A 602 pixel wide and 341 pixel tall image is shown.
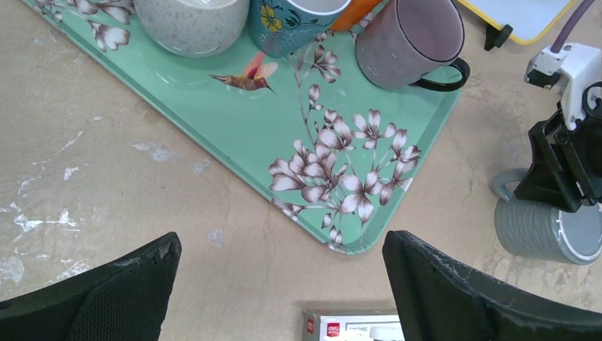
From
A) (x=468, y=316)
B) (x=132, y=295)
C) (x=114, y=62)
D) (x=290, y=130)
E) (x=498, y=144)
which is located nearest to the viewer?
(x=468, y=316)

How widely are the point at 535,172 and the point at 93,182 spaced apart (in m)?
0.443

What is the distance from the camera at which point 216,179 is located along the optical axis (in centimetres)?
34.1

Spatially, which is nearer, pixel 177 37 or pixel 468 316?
pixel 468 316

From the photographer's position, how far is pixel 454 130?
470 mm

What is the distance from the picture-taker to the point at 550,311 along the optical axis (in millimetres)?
69

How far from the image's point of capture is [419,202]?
42.8 centimetres

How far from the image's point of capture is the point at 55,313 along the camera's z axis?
2.97 inches

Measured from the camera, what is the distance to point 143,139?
32.2 cm

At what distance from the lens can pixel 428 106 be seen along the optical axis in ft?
1.487

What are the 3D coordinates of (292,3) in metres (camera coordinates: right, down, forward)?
(-0.007, -0.129, 0.277)

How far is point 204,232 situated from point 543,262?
47.0 cm

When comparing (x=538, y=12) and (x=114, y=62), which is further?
(x=538, y=12)

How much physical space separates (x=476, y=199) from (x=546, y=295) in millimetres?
180

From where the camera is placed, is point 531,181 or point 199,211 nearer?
point 199,211

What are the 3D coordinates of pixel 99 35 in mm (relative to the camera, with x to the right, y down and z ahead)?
(-178, -120, 319)

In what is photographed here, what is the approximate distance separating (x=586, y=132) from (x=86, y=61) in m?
0.463

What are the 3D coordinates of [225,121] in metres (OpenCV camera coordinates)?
(-0.073, -0.048, 0.350)

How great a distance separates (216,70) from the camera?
1.163 ft

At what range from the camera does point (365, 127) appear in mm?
411

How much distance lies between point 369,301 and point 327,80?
0.246 m

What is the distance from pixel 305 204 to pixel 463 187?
0.747 feet

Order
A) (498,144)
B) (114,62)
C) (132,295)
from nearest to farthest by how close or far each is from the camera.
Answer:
1. (132,295)
2. (114,62)
3. (498,144)
